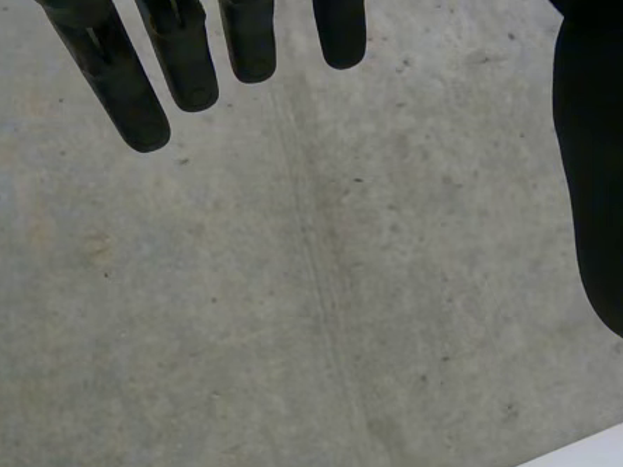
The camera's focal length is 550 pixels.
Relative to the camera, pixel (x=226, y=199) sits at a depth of 68.1 cm.
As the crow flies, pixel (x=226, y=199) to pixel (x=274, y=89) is 15.7 cm.
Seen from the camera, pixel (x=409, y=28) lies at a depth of 76.9 cm.
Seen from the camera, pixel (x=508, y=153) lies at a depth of 77.9 cm.
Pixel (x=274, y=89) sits 71.3 cm from the camera.
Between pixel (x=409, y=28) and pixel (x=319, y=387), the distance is 50.2 cm.
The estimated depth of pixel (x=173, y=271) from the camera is 65.5 cm.
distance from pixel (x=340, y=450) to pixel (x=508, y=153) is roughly 47.0 cm
